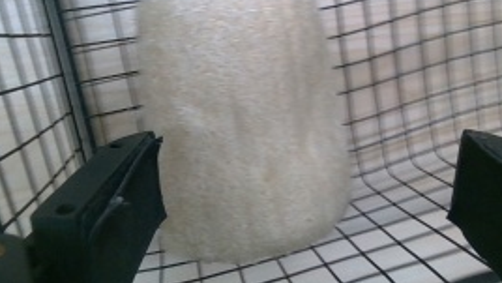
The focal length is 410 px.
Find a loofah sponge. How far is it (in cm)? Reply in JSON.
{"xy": [238, 98], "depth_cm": 10.9}
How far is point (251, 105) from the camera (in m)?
0.109
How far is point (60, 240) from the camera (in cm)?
6.2
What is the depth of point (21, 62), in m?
0.146
